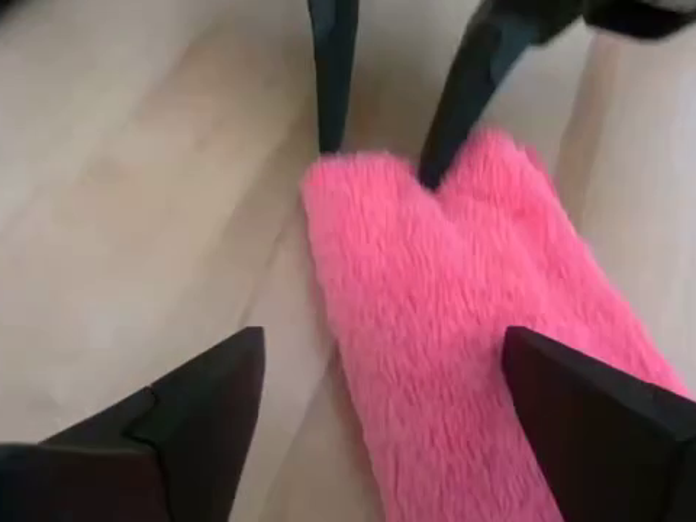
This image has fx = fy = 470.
At what distance from the camera does the surface at (290,245) appear?
Answer:
14.4 cm.
How far from the camera would you say the surface at (409,326) is?
Answer:
12.8 cm.
The surface at (357,485) is how far from the camera?
Answer:
12.1 cm.
How far apart, point to point, are the surface at (166,32) and the surface at (176,440)?
Answer:
15.3 cm.
